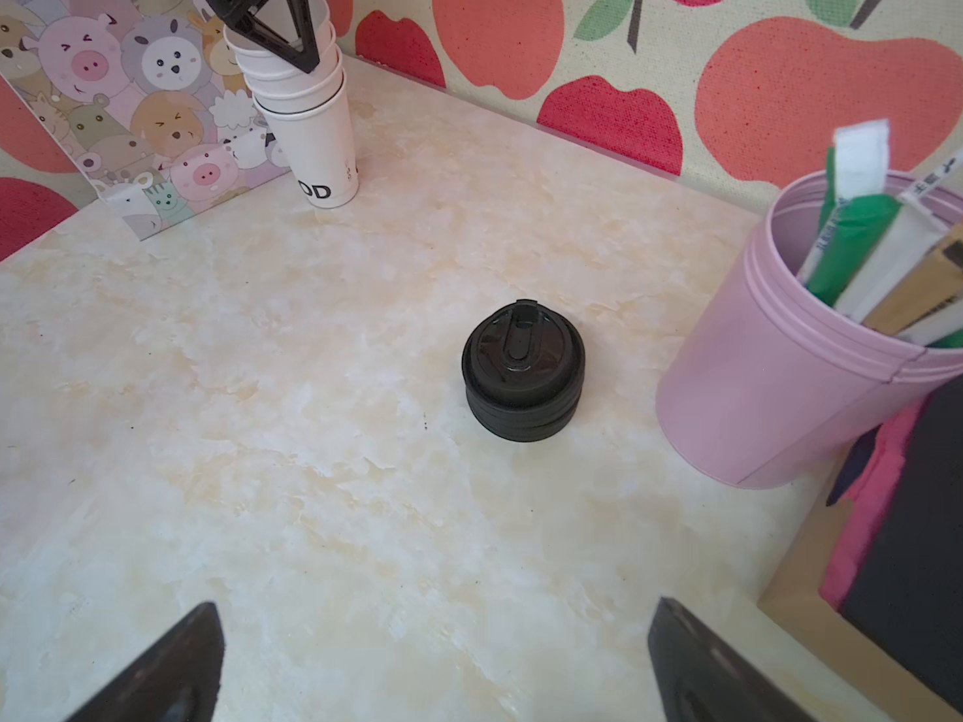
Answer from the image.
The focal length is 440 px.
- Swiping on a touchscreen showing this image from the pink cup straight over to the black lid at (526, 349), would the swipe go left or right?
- left
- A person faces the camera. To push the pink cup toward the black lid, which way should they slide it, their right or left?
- right
